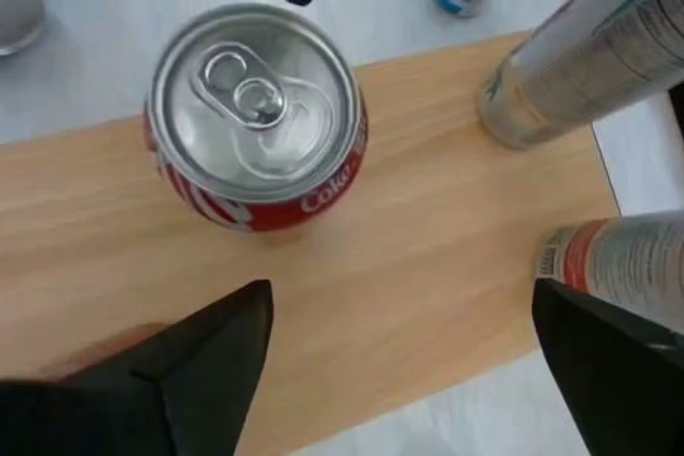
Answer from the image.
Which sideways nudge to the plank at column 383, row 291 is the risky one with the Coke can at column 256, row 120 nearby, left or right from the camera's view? Left
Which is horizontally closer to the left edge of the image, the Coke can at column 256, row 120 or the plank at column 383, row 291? The Coke can
